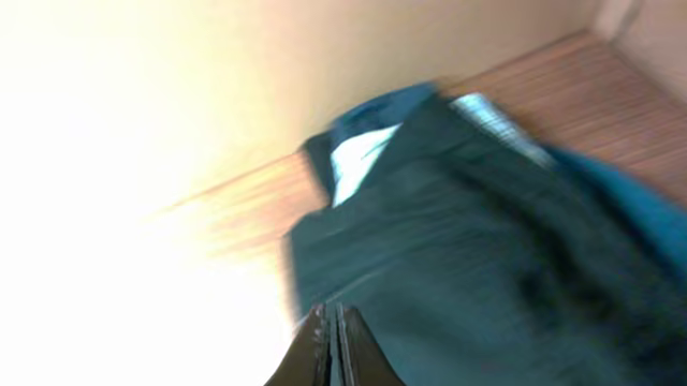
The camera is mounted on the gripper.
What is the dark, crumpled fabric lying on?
A brown wooden-looking surface
From the camera's point of view, is the garment near [472, 236] more than 5 inches away? Return a boolean.
true
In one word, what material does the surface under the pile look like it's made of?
Wood
Tell me how far into the scene point [252, 196] sits, measured from the camera. In inches, please. No need to be exact.
18 inches
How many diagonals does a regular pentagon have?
A regular pentagon has five diagonals.
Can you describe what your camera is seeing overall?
A blurry pile of dark, crumpled fabric, with some blue and white pieces beside it, lies on a brown wooden-looking surface. The left side is washed out by very bright light, and the dark tips of my gripper show at the bottom edge.
Can you estimate how far point [281, 345] is from the garment near [472, 236]? In inches, please. No need to be exact.
9 inches
